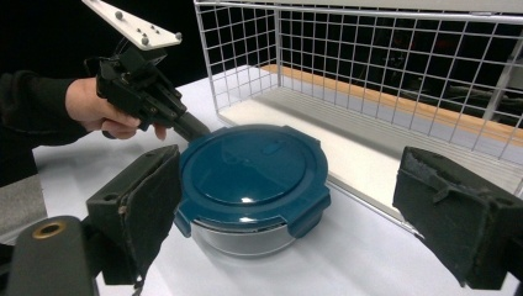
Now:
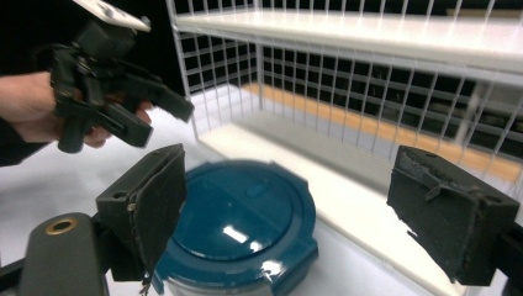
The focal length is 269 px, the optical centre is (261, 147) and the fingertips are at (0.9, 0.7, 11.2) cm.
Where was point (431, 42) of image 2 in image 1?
out of view
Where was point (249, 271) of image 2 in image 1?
[266, 213]
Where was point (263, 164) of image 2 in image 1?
[277, 127]
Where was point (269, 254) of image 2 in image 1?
[283, 200]
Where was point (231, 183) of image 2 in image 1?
[247, 144]
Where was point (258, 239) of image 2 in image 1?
[273, 189]
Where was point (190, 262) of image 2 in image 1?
[213, 206]
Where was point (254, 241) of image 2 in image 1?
[269, 190]
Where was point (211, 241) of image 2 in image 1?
[229, 190]
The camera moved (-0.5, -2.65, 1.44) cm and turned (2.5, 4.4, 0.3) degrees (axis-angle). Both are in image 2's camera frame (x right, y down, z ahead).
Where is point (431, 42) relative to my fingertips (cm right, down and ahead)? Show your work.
Same point in image 1: out of view, so can't triangulate
Depth ≈ 17.8 cm
Right of the camera ≈ 11.4 cm
Down from the camera ≈ -7.0 cm
Offset = (right, down, depth) − fingertips = (11.4, -7.0, 17.8) − (0.9, 0.7, 11.2) = (10.5, -7.7, 6.6) cm
Between the fingers? no
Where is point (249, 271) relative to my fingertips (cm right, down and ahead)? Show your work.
Same point in image 1: (266, 213)
Lens distortion: small
Corrected for the turn = (266, 213) rotated by (-2.5, -4.4, -0.3) degrees = (246, 226)
Disparity in y = 226 − 271 = -45 px
Pixels from centre = 226 − 147 = 79 px
Depth = (focal length × move down − pixels from centre × move ahead) / disparity = (269 × (-2.65) − 79 × 1.44) / (-45) = (-712.85 − 113.76) / (-45) = -826.61 / (-45) = 18.4 cm
Right of the camera = (x − centre x) × depth / focal length = (249 − 261) × 18.4 / 269 = -0.8 cm
Down from the camera = (y − centre y) × depth / focal length = (271 − 147) × 18.4 / 269 = 8.5 cm
Offset = (right, down, depth) − fingertips = (-0.8, 8.5, 18.4) − (0.9, 0.7, 11.2) = (-1.7, 7.8, 7.2) cm
Between the fingers? no
